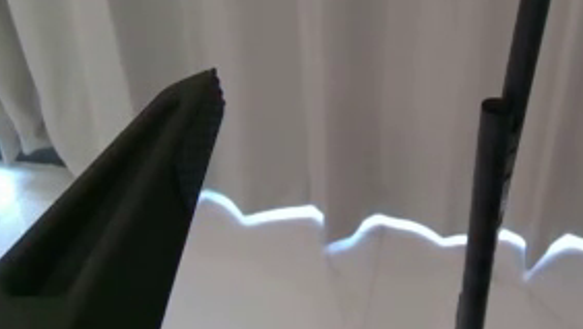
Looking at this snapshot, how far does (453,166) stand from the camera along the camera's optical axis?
51.08 inches

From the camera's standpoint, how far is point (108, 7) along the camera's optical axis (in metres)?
1.22

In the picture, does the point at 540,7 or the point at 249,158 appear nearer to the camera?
the point at 540,7

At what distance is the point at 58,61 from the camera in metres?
1.39

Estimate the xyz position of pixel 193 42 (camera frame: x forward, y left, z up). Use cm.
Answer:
(127.8, 17.3, 22.7)

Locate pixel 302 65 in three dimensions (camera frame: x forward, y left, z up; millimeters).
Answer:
(1247, -25, 184)

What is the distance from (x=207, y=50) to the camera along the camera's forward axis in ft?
4.19

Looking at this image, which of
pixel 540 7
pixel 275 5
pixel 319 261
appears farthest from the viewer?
pixel 319 261

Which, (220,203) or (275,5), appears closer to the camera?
(275,5)

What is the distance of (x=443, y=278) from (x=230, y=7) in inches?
25.97

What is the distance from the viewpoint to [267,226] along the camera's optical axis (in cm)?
146.9

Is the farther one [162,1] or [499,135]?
[162,1]

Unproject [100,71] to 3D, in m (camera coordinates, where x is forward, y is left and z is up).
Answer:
(1.331, 0.347, 0.177)

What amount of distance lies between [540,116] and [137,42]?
2.435ft

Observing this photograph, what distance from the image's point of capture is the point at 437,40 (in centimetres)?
114.7

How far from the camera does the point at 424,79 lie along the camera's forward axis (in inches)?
47.57

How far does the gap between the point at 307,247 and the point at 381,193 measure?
0.614ft

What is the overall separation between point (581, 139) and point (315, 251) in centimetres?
57.8

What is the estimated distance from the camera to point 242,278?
136.5 centimetres

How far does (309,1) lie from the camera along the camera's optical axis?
1147 millimetres

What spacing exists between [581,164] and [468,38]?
1.151ft

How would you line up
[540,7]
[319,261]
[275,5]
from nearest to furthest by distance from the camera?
1. [540,7]
2. [275,5]
3. [319,261]

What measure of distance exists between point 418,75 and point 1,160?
997mm
